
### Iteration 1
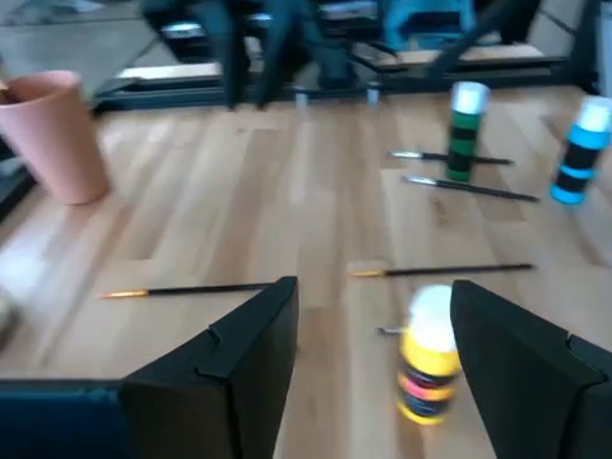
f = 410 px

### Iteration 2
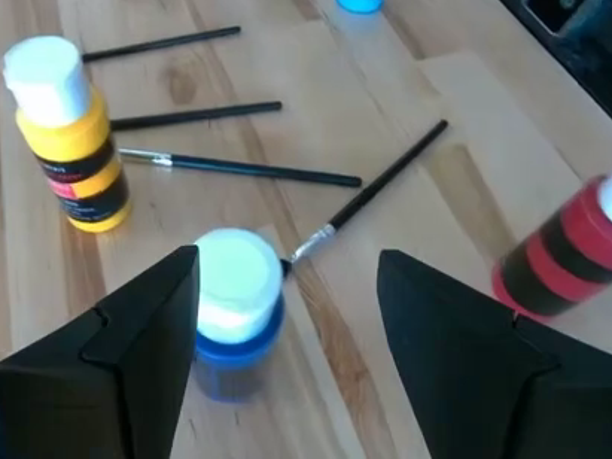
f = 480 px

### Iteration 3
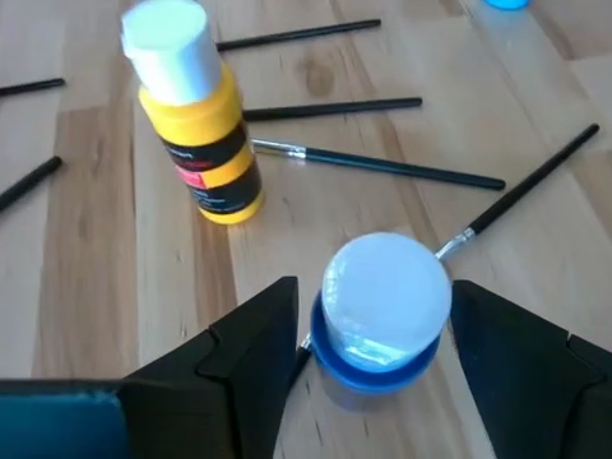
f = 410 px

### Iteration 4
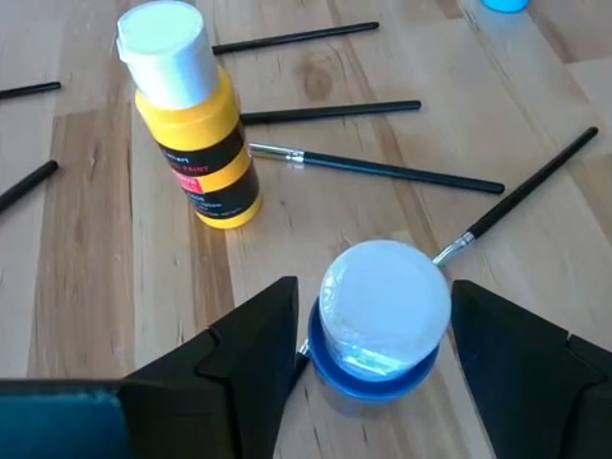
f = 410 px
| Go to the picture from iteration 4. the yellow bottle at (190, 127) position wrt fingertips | 2.4 in left, 1.6 in up, 1.8 in forward |
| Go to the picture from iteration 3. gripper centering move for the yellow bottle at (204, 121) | 2.2 in left, 1.7 in up |
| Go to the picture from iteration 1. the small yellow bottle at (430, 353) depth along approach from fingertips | 3.1 in |
